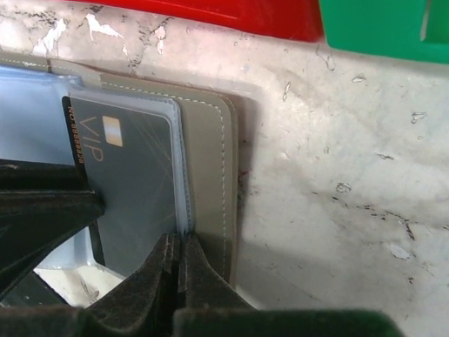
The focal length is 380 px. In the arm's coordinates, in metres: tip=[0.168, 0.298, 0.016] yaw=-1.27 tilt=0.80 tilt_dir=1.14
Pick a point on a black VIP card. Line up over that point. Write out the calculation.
Black VIP card: at (120, 136)
Going straight down, the gripper lands at: (191, 235)
Offset right in the image ≈ -0.025 m
Offset up in the image ≈ 0.040 m
Image right, in the arm's axes = (cos(yaw), sin(yaw)) = (cos(-1.27), sin(-1.27)) = (0.296, -0.955)
Image up, in the arm's axes = (-sin(yaw), cos(yaw)) = (0.955, 0.296)
Move = offset right × image right + offset up × image up = -0.025 × (0.296, -0.955) + 0.040 × (0.955, 0.296) = (0.031, 0.036) m
Target = tip + move = (0.168, 0.298) + (0.031, 0.036) = (0.199, 0.334) m
Length of the move = √(0.031² + 0.036²) = 0.048 m
Lined up to begin with (within 0.02 m)? 0.048 ≥ 0.02, so no
